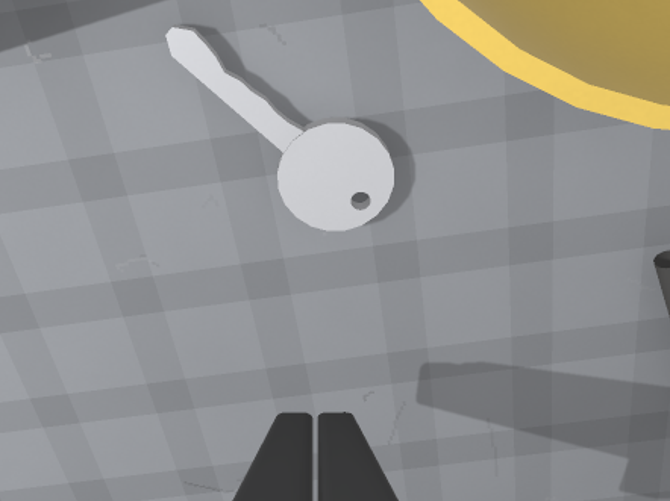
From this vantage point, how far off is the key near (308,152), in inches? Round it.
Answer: 5 inches.
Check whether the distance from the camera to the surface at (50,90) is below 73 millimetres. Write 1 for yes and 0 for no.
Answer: 0
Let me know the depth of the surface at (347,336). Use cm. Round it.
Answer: 16 centimetres.
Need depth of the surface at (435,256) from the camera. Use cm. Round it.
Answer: 15 centimetres.
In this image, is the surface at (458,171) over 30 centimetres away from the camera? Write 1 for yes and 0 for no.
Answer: 0
